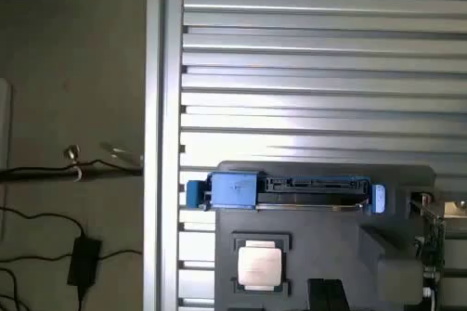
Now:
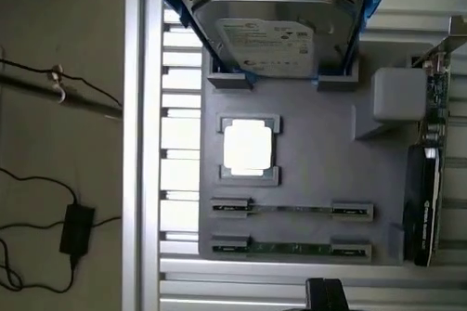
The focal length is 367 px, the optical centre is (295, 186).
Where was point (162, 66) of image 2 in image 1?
[179, 183]
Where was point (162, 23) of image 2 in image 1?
[179, 144]
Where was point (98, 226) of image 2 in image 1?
[106, 259]
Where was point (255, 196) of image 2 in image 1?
[267, 305]
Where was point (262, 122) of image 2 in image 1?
[273, 243]
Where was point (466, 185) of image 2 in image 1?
[461, 293]
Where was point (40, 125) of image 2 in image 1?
[48, 160]
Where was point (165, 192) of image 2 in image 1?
[183, 298]
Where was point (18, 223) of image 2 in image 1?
[26, 255]
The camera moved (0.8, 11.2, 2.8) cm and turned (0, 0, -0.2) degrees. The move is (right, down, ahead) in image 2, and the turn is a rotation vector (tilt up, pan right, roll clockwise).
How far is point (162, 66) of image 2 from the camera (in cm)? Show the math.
In image 1: (179, 183)
Lens distortion: small
Corrected for the turn = (179, 183) rotated by (0, 0, 0.2) degrees = (179, 183)
Shift in y = 183 − 66 = 117 px
Pixels from centre = 183 − 186 = -3 px
Depth = (focal length × move down − pixels from centre × move ahead) / shift = (367 × 11.2 − (-3) × 2.8) / 117 = (4110.4 − (-8.4)) / 117 = 4118.8 / 117 = 35.2 cm
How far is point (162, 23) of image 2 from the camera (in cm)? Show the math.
In image 1: (179, 144)
Lens distortion: small
Corrected for the turn = (179, 144) rotated by (0, 0, 0.2) degrees = (179, 144)
Shift in y = 144 − 23 = 121 px
Pixels from centre = 144 − 186 = -42 px
Depth = (focal length × move down − pixels from centre × move ahead) / shift = (367 × 11.2 − (-42) × 2.8) / 121 = (4110.4 − (-117.6)) / 121 = 4228 / 121 = 34.9 cm
